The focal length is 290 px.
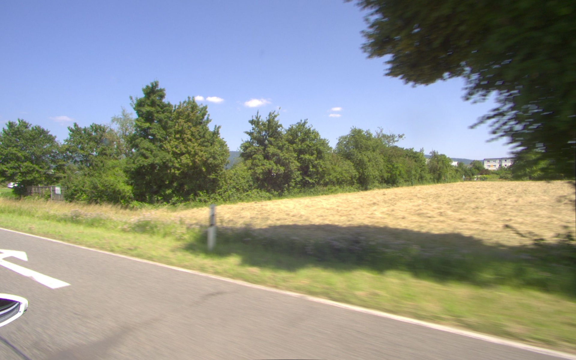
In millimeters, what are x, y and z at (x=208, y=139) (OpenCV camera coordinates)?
(-7731, -4343, 28716)

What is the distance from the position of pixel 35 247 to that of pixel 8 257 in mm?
1013

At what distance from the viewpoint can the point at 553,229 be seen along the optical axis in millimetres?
15522

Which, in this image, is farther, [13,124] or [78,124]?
[78,124]

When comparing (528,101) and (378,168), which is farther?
(378,168)

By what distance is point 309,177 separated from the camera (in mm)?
43080

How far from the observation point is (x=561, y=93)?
18.0ft

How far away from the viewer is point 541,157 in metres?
6.99

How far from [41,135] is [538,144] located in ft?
150

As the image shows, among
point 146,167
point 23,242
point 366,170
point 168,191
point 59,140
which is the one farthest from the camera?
point 366,170

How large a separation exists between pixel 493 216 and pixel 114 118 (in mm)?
33784

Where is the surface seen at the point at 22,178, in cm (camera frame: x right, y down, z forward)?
(-3091, -79, 3429)

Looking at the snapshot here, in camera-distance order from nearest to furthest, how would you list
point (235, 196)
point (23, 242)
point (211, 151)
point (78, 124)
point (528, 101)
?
1. point (528, 101)
2. point (23, 242)
3. point (211, 151)
4. point (235, 196)
5. point (78, 124)

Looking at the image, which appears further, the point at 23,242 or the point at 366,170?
the point at 366,170

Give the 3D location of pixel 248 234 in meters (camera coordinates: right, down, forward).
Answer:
(-1.08, 1.28, 8.07)

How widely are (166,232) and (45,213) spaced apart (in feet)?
30.3

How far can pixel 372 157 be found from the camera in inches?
2138

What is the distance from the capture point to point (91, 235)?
811 cm

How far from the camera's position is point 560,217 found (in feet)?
62.7

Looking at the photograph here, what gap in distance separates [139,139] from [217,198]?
32.2 ft

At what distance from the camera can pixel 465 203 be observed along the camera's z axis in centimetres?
2710

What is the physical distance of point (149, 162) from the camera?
76.2 feet

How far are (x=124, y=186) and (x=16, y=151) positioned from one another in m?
20.2
